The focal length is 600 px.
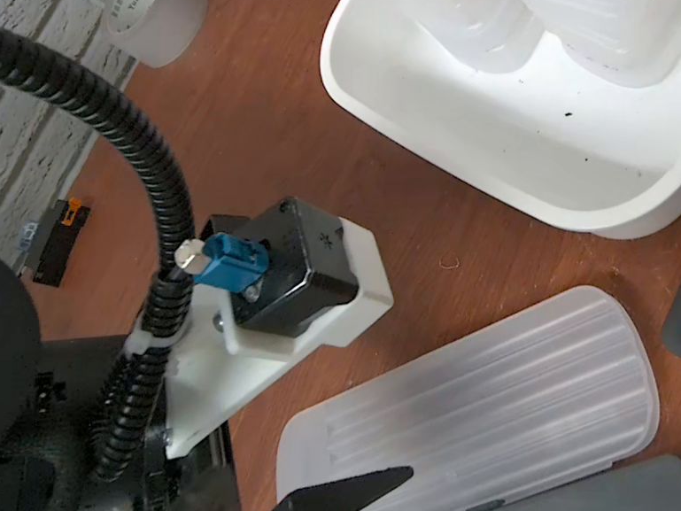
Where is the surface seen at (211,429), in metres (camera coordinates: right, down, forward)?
(-0.042, 0.056, 0.243)

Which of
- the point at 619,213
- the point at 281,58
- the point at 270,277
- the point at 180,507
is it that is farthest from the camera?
the point at 281,58

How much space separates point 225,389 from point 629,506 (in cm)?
16.6

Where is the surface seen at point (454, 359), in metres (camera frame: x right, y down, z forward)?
(0.065, 0.052, 0.333)

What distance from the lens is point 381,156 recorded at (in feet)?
1.354

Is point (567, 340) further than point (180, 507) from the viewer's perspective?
Yes

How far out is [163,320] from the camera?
0.204 metres

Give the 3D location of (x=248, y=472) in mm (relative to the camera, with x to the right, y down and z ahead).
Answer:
(-49, 122, 419)

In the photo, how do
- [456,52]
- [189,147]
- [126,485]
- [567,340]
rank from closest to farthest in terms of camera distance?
1. [126,485]
2. [567,340]
3. [456,52]
4. [189,147]

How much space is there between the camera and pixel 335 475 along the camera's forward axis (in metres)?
0.354

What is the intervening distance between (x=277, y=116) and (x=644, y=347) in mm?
334

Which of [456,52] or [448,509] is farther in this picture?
[456,52]

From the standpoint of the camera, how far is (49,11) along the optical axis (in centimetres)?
68.1

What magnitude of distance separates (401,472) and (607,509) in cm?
9.1

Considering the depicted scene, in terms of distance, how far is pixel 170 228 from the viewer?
19.0cm

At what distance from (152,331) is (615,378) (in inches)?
7.64

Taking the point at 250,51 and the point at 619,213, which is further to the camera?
the point at 250,51

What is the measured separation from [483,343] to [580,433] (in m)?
0.071

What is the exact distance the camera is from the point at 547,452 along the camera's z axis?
0.924 ft

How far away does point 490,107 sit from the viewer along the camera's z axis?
0.359 meters

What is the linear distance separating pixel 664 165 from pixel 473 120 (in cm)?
12.3

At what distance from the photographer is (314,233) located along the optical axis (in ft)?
0.672

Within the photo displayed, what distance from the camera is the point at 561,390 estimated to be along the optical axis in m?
0.284
